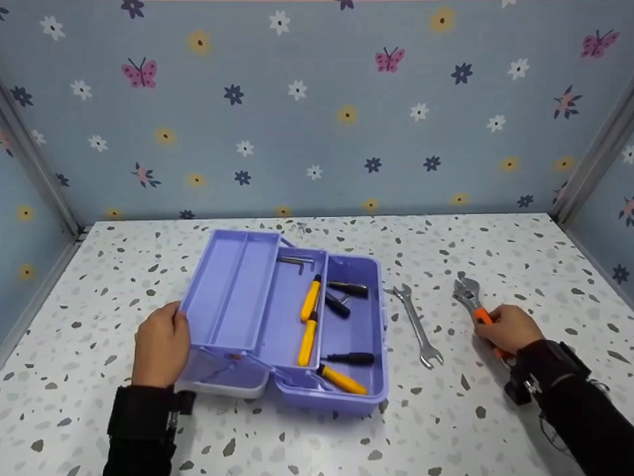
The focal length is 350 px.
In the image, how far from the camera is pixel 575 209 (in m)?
0.88

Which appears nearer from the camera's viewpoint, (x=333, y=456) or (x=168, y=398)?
(x=168, y=398)

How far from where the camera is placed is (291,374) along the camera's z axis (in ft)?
1.53

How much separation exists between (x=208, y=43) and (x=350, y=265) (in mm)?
477

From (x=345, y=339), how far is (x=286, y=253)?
0.18 metres

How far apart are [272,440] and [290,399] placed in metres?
0.06

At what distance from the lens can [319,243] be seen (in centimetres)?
78.7

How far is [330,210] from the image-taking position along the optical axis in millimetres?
857

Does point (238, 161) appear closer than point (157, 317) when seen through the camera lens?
No

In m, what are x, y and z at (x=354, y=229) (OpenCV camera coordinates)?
(0.085, -0.019, 0.820)

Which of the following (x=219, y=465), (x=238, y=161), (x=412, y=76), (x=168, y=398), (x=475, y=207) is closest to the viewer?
(x=168, y=398)

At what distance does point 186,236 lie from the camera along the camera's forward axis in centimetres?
78.6

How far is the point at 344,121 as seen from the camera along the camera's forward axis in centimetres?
72.6

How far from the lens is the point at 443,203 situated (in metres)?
0.87

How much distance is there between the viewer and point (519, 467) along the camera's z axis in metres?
0.47

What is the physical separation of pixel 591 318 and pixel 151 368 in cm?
72.9

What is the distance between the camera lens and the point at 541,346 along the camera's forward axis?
0.48 meters

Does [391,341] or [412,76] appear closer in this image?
[391,341]

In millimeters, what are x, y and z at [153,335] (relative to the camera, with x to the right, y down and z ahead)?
(-201, 119, 412)

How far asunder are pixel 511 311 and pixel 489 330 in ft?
0.14

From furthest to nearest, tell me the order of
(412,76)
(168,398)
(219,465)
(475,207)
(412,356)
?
(475,207) > (412,76) > (412,356) > (219,465) > (168,398)

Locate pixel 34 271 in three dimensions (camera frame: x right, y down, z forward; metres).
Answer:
(-0.610, 0.073, 0.710)

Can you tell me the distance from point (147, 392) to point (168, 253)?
0.42 metres
